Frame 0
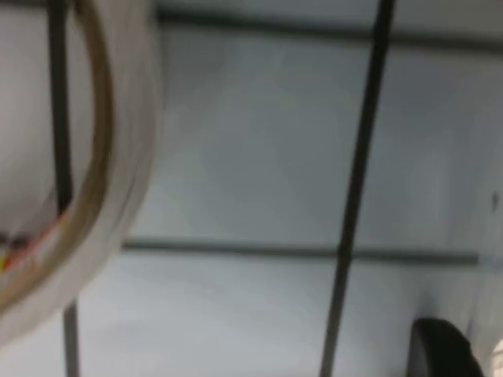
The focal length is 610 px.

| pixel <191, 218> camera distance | 10.9 centimeters |
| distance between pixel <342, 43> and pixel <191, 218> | 4.0 centimeters |
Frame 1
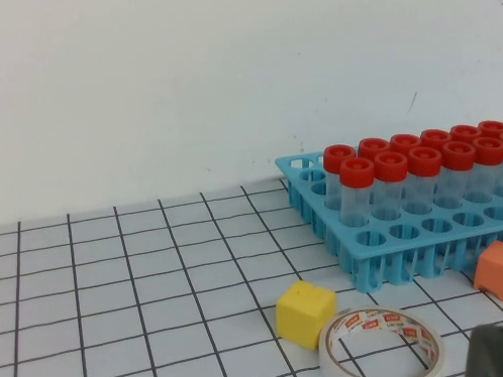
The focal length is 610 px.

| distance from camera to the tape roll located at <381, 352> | 46.8 centimeters |
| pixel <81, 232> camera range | 63.0 centimeters |
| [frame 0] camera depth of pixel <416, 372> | 10.4 centimeters |
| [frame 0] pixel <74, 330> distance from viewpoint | 11.6 centimeters |
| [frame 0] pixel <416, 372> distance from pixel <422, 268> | 2.1 centimeters |
